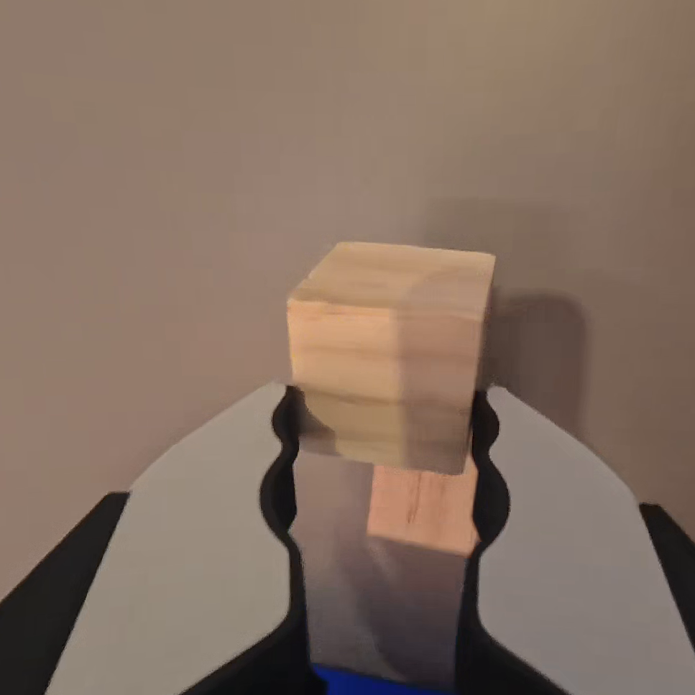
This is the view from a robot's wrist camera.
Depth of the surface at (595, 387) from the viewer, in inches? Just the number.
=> 8.1
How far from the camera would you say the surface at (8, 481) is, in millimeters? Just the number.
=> 286
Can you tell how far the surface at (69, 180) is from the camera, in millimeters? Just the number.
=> 232
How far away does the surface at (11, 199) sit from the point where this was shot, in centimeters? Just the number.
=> 24.0
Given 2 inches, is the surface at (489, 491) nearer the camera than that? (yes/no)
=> no
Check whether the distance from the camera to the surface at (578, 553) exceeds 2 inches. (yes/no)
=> yes
